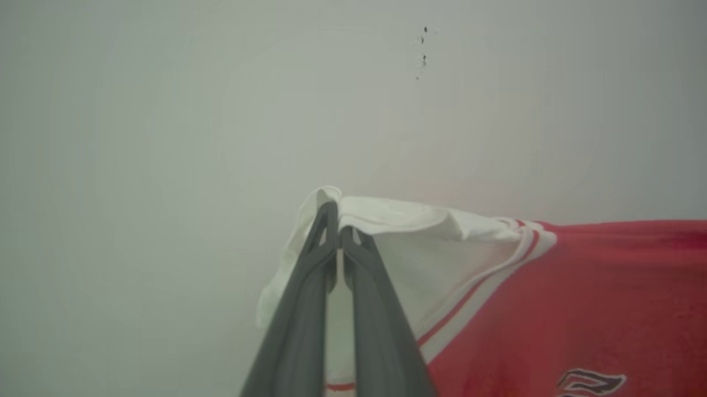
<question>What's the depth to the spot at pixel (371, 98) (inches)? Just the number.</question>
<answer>12.7</answer>
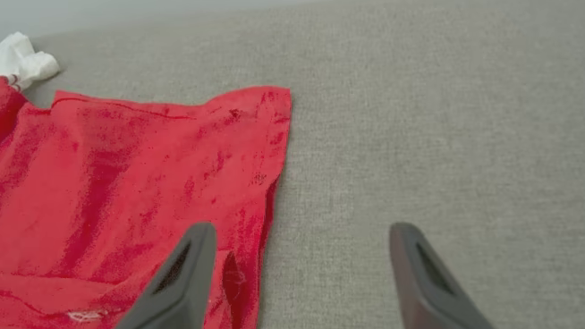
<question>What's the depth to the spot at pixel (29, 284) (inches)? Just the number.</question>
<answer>8.6</answer>
